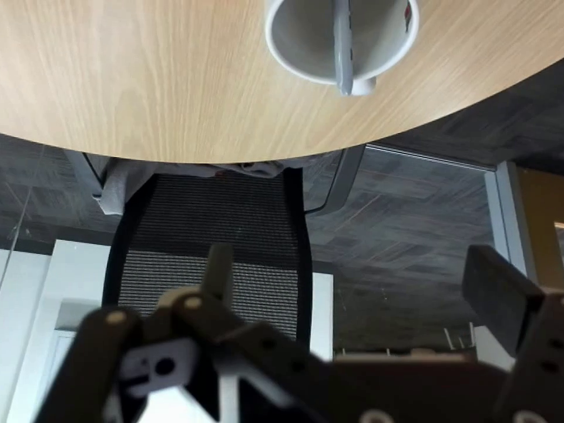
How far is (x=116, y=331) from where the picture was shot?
10.0 cm

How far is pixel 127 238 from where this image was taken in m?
0.977

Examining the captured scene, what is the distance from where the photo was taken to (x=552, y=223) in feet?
6.076

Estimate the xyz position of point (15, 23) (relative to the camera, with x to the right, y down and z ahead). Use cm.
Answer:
(-23.3, -16.5, 36.9)

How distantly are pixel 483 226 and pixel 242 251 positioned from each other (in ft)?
7.141

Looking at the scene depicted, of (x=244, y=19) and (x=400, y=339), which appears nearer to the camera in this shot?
(x=244, y=19)

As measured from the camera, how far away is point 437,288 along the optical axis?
4.031 meters

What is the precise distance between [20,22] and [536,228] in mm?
1899

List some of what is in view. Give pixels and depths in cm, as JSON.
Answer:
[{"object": "pen", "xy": [343, 47], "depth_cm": 26.9}]

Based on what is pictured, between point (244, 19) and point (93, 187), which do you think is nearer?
point (244, 19)

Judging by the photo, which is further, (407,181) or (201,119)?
(407,181)

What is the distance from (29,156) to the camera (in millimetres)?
2037

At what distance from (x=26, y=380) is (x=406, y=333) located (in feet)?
14.376

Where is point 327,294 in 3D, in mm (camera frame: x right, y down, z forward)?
(387, 709, 3713)

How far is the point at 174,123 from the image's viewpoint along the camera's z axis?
0.505 m

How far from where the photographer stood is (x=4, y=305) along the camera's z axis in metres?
2.809

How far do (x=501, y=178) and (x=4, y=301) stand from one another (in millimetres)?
3041

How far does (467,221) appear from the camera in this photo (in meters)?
2.649
